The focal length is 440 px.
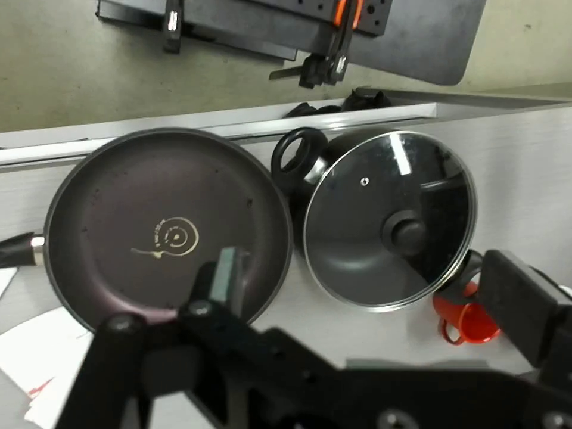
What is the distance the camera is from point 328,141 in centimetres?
57.5

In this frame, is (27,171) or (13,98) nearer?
(27,171)

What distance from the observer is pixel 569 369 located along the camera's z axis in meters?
0.09

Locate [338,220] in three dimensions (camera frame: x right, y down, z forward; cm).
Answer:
(6.7, 0.8, 55.7)

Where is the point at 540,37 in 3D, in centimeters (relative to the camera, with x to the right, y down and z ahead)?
(92.1, -64.1, 161.0)

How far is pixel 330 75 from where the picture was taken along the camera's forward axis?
0.53 meters

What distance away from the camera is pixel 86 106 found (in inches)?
52.46

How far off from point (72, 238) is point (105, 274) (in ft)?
0.24

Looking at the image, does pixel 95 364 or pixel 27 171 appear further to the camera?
pixel 27 171

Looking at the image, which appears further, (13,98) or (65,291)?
(13,98)

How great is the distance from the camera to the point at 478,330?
2.078 ft

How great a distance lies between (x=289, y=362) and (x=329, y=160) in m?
0.44

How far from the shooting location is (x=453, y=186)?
570 millimetres

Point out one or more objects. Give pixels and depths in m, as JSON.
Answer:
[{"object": "red cup", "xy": [470, 322], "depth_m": 0.642}, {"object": "pan", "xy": [133, 190], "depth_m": 0.574}]

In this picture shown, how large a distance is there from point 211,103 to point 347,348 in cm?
96.7

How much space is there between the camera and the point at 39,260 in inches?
21.21

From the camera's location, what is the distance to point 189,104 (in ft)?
4.60

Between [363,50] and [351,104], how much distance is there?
76.2 centimetres
